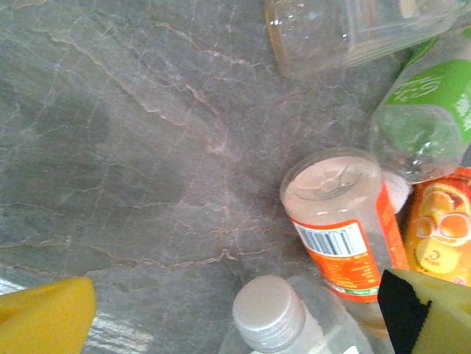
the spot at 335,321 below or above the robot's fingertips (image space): below
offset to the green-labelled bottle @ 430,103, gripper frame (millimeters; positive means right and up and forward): [127, 34, 122]
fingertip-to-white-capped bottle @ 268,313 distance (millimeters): 81
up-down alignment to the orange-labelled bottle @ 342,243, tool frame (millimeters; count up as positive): -28
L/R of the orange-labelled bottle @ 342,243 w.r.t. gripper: right
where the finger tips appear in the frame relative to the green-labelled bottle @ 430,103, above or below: below
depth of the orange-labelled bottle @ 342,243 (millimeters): 156
